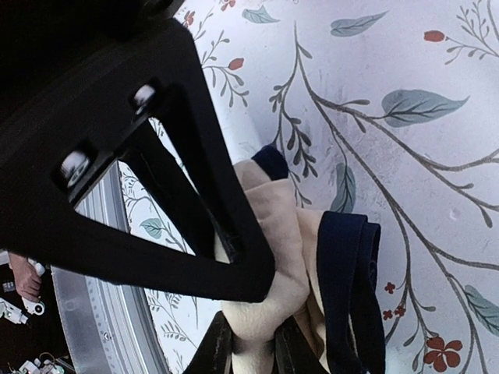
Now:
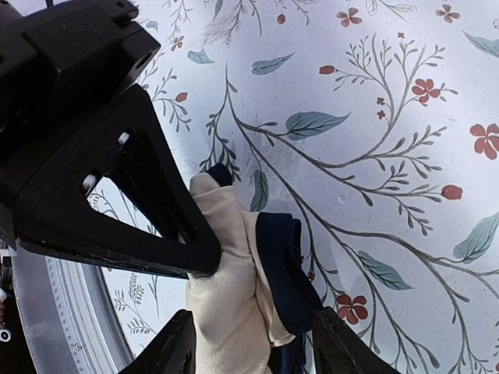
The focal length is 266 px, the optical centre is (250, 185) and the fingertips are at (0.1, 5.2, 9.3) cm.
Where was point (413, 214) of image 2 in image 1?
out of view
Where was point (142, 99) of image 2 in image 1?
[179, 37]
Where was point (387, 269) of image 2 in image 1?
[495, 310]
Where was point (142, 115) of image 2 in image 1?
[178, 62]
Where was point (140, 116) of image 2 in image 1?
[175, 63]
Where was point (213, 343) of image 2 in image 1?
out of view
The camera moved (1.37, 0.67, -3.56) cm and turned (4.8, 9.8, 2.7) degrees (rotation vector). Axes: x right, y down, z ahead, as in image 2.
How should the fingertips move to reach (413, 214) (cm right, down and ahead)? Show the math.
Same point in image 1: out of view, so can't triangulate
Depth ≈ 9.6 cm
Right of the camera ≈ 6.8 cm
Down from the camera ≈ 1.2 cm
Offset = (right, down, depth) - fingertips = (6.8, 1.2, 9.6) - (0.1, 5.2, 9.3) = (6.7, -4.0, 0.3) cm
If I closed now, would that point be between the fingertips? no
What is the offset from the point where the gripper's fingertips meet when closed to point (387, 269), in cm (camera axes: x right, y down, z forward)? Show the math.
Same point in image 1: (495, 310)
Lens distortion: too large to triangulate
Depth ≈ 9.9 cm
Right of the camera ≈ 5.8 cm
Down from the camera ≈ 3.6 cm
Offset = (right, down, depth) - fingertips = (5.8, 3.6, 9.9) - (0.1, 5.2, 9.3) = (5.7, -1.6, 0.6) cm
If I closed now, would that point be between the fingertips? no
